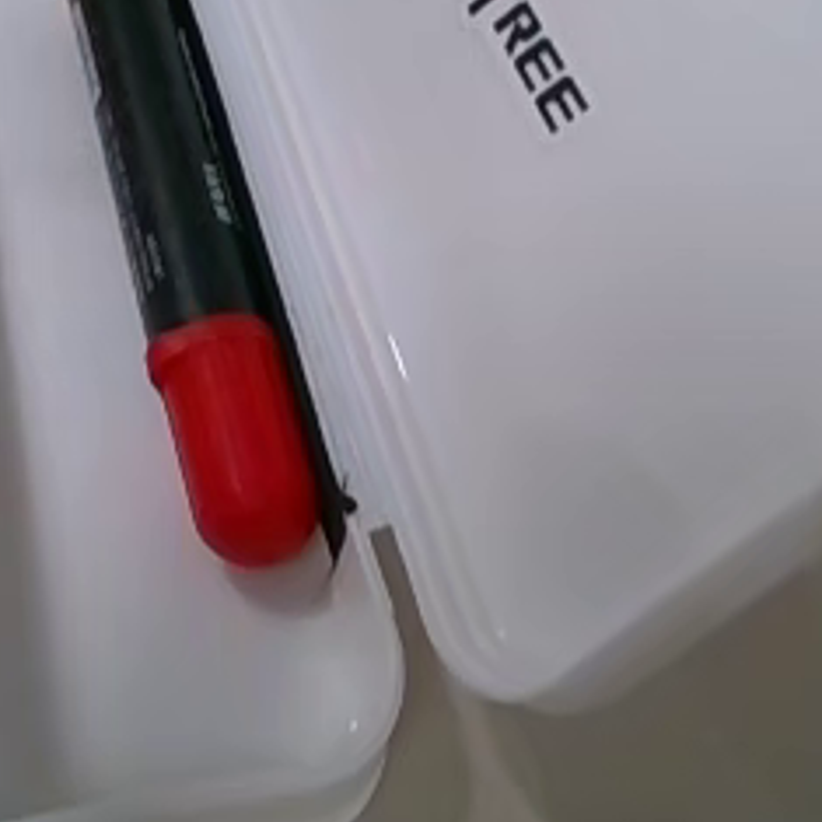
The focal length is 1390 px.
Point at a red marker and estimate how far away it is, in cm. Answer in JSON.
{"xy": [211, 344], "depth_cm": 18.9}
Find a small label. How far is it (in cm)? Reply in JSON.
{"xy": [501, 8], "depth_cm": 18.9}
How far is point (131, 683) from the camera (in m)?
0.171
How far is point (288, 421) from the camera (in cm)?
18.3
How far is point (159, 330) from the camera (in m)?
0.194
